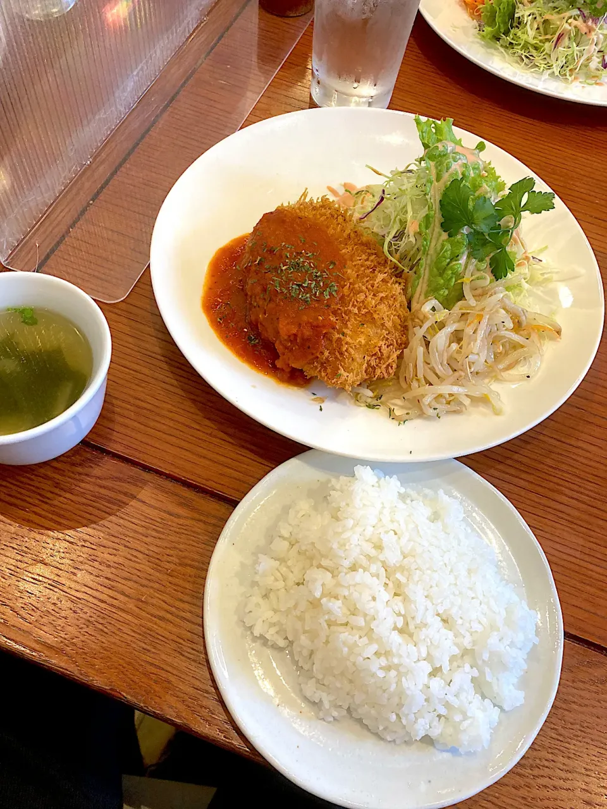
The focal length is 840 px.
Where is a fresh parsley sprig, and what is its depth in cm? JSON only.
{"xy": [490, 218], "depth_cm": 47.0}
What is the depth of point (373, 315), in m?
0.472
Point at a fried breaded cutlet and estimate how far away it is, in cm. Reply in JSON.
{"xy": [325, 294], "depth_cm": 46.5}
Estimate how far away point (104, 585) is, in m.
0.408
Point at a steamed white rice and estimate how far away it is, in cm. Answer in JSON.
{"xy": [393, 612], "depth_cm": 39.7}
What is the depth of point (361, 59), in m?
0.556
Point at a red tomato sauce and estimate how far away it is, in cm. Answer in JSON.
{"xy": [234, 314], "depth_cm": 47.7}
